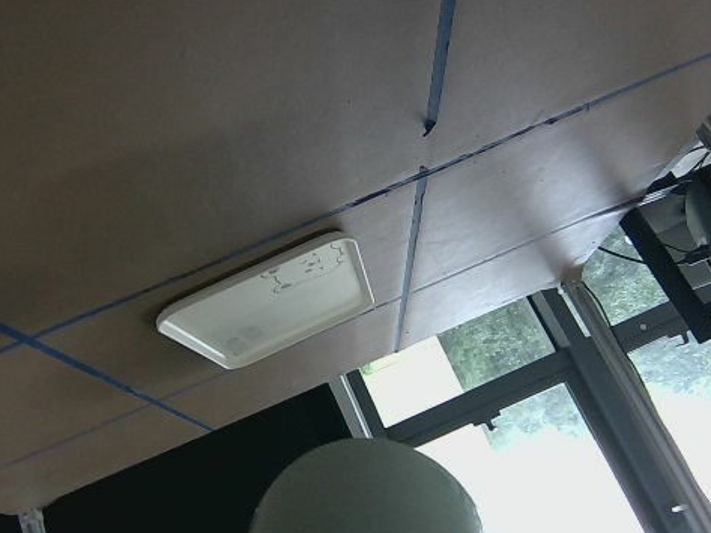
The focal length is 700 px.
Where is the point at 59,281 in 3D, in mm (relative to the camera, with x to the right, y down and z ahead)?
(-236, 12, 545)

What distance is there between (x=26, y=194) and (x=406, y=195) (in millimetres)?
375

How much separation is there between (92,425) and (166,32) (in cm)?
75.5

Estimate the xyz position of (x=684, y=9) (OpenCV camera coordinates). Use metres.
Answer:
(0.273, -0.214, 0.596)

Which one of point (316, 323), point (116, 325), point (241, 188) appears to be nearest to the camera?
point (241, 188)

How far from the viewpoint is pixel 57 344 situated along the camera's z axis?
0.658m

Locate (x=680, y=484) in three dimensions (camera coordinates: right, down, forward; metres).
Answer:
(0.590, 0.397, 1.302)

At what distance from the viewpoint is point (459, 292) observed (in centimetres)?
118.3

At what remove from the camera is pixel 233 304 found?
0.757 meters

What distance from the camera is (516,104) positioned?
0.616 metres

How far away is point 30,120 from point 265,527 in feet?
0.984

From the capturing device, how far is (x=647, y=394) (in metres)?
1.343

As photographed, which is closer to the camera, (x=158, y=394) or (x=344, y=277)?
(x=344, y=277)

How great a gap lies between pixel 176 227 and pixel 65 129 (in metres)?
0.170

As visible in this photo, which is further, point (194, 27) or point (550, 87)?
point (550, 87)

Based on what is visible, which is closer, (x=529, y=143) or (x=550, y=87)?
(x=550, y=87)

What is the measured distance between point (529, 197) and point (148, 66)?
0.597m

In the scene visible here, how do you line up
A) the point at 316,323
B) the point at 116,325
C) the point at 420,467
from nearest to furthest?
the point at 420,467 < the point at 116,325 < the point at 316,323

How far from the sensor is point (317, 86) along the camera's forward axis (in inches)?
18.13

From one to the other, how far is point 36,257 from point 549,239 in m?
0.826

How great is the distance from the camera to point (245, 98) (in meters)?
0.438

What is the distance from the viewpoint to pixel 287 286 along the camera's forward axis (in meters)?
0.783

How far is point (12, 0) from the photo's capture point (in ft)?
0.982
